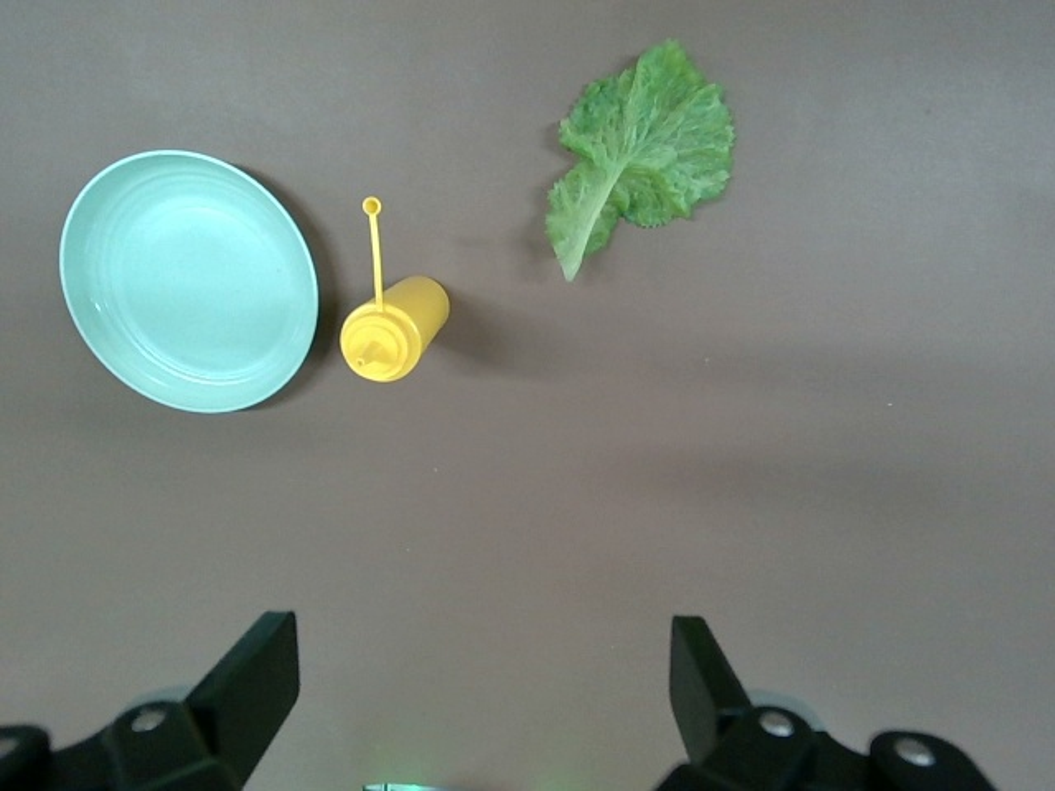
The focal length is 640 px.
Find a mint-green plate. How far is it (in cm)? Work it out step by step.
Position in the image: (190, 280)
Edges: (89, 182), (289, 381)
Span in pixels = sqrt((289 - 89)**2 + (381 - 182)**2) = 282 px
True span ~ 20.1 cm
Distance = focal length * true span / span in pixels = 640 * 20.1 / 282 = 45.6 cm
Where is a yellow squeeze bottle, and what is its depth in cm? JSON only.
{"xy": [394, 328], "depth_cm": 36.3}
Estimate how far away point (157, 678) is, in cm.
62.2
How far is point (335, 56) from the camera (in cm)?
45.6
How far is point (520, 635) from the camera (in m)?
0.593
